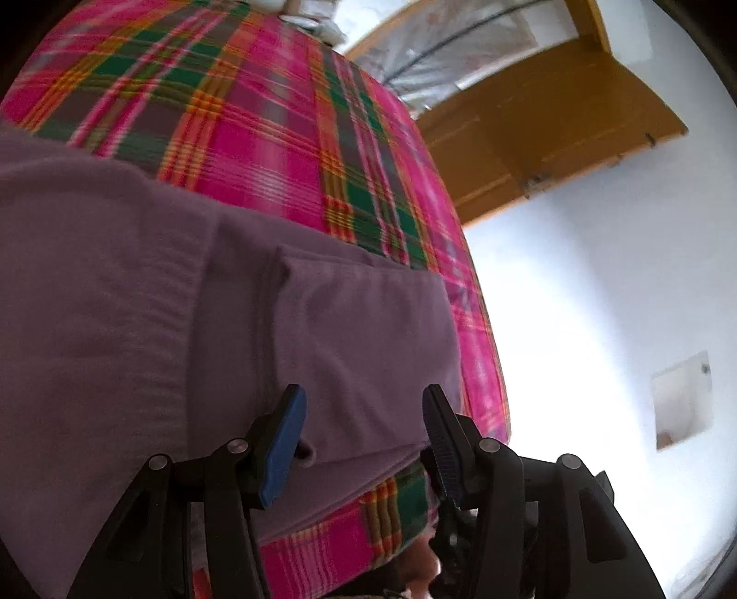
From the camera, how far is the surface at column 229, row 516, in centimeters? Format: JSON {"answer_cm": 5.4}
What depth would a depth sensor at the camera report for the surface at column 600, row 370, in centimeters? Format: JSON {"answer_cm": 107.6}
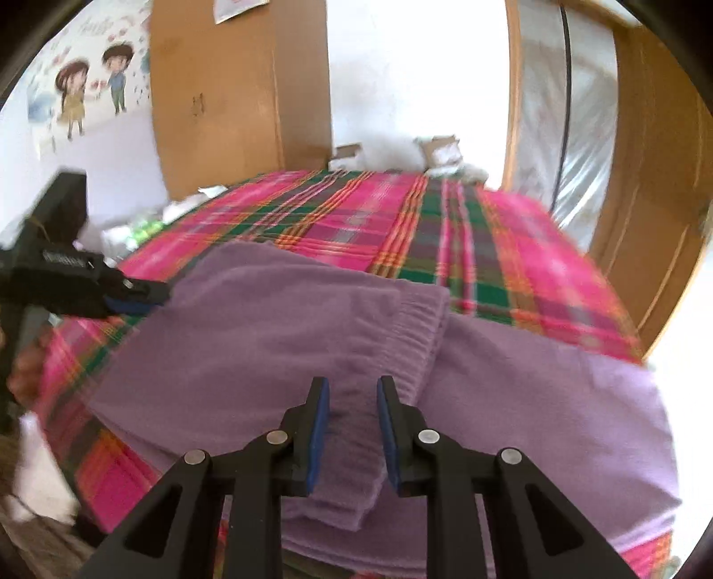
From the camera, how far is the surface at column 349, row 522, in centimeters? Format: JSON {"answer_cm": 9.6}
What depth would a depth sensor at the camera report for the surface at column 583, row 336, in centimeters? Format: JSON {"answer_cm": 19.1}
